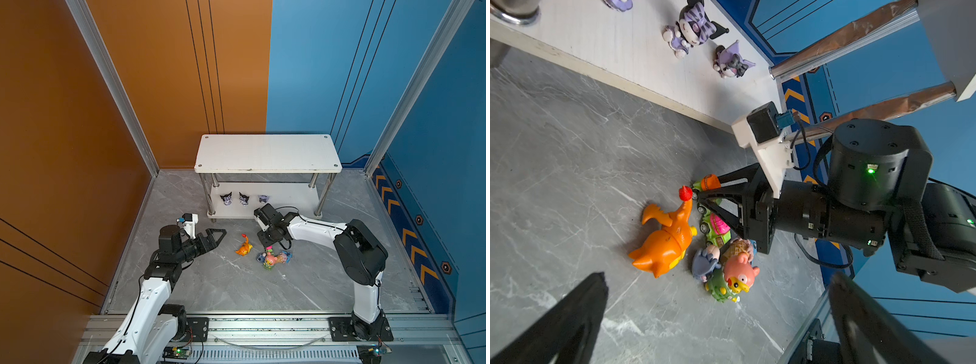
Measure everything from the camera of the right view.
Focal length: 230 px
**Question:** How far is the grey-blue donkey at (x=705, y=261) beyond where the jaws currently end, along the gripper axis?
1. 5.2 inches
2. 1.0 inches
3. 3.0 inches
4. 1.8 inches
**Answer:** 1

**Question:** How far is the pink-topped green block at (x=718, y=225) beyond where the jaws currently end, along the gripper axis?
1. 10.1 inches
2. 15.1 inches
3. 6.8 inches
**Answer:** 3

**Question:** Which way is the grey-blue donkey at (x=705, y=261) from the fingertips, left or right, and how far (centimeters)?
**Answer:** left: 1.3 centimeters

